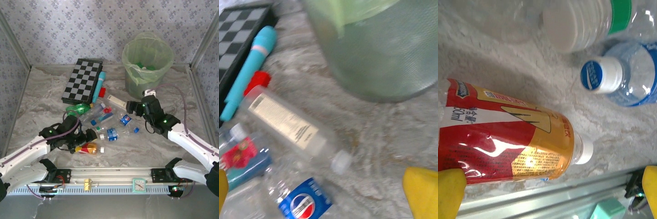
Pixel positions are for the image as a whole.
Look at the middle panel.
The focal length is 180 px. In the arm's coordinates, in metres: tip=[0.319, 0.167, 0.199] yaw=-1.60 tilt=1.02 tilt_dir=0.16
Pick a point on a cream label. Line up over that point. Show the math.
Cream label: pixel (288, 123)
Spot straight below the gripper: (354, 201)
Offset right in the image ≈ -0.075 m
Offset up in the image ≈ 0.099 m
Image right, in the arm's axes = (cos(yaw), sin(yaw)) = (cos(-1.60), sin(-1.60)) = (-0.029, -1.000)
Image up, in the arm's axes = (-sin(yaw), cos(yaw)) = (1.000, -0.029)
Move = offset right × image right + offset up × image up = -0.075 × (-0.029, -1.000) + 0.099 × (1.000, -0.029) = (0.101, 0.072) m
Target = tip + move = (0.319, 0.167) + (0.101, 0.072) = (0.420, 0.239) m
Length of the move = √(0.101² + 0.072²) = 0.124 m
Lined up before moving (within 0.02 m)? 0.124 ≥ 0.02, so no
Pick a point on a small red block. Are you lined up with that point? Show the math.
Small red block: pixel (259, 80)
Spot straight below the gripper: (354, 201)
Offset right in the image ≈ -0.161 m
Offset up in the image ≈ 0.227 m
Image right, in the arm's axes = (cos(yaw), sin(yaw)) = (cos(-1.60), sin(-1.60)) = (-0.029, -1.000)
Image up, in the arm's axes = (-sin(yaw), cos(yaw)) = (1.000, -0.029)
Move = offset right × image right + offset up × image up = -0.161 × (-0.029, -1.000) + 0.227 × (1.000, -0.029) = (0.232, 0.154) m
Target = tip + move = (0.319, 0.167) + (0.232, 0.154) = (0.551, 0.321) m
Length of the move = √(0.232² + 0.154²) = 0.278 m
Lined up (within 0.02 m)? 0.278 ≥ 0.02, so no
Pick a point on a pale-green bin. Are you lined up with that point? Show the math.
Pale-green bin: pixel (386, 59)
Spot straight below the gripper: (354, 201)
Offset right in the image ≈ 0.064 m
Offset up in the image ≈ 0.129 m
Image right, in the arm's axes = (cos(yaw), sin(yaw)) = (cos(-1.60), sin(-1.60)) = (-0.029, -1.000)
Image up, in the arm's axes = (-sin(yaw), cos(yaw)) = (1.000, -0.029)
Move = offset right × image right + offset up × image up = 0.064 × (-0.029, -1.000) + 0.129 × (1.000, -0.029) = (0.127, -0.068) m
Target = tip + move = (0.319, 0.167) + (0.127, -0.068) = (0.446, 0.099) m
Length of the move = √(0.127² + (-0.068)²) = 0.144 m
Lined up (within 0.02 m)? 0.144 ≥ 0.02, so no
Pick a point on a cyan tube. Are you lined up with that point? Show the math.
Cyan tube: pixel (251, 68)
Spot straight below the gripper: (354, 201)
Offset right in the image ≈ -0.180 m
Offset up in the image ≈ 0.257 m
Image right, in the arm's axes = (cos(yaw), sin(yaw)) = (cos(-1.60), sin(-1.60)) = (-0.029, -1.000)
Image up, in the arm's axes = (-sin(yaw), cos(yaw)) = (1.000, -0.029)
Move = offset right × image right + offset up × image up = -0.180 × (-0.029, -1.000) + 0.257 × (1.000, -0.029) = (0.262, 0.173) m
Target = tip + move = (0.319, 0.167) + (0.262, 0.173) = (0.581, 0.340) m
Length of the move = √(0.262² + 0.173²) = 0.314 m
Lined up (within 0.02 m)? 0.314 ≥ 0.02, so no
